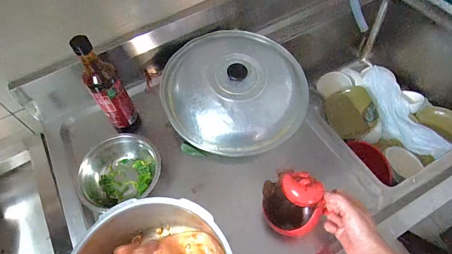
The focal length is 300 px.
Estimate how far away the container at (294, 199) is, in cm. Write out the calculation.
Edge pixels: (292, 169), (292, 237)
Actual size: about 11.4 cm
Apparent size = 237 - 169 = 68 px
Depth = focal length * actual size / apparent size = 300 * 11.4 / 68 = 50.3 cm
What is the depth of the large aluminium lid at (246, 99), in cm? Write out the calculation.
Edge pixels: (159, 93), (309, 93)
Actual size: about 34.5 cm
Apparent size = 309 - 159 = 150 px
Depth = focal length * actual size / apparent size = 300 * 34.5 / 150 = 69.0 cm
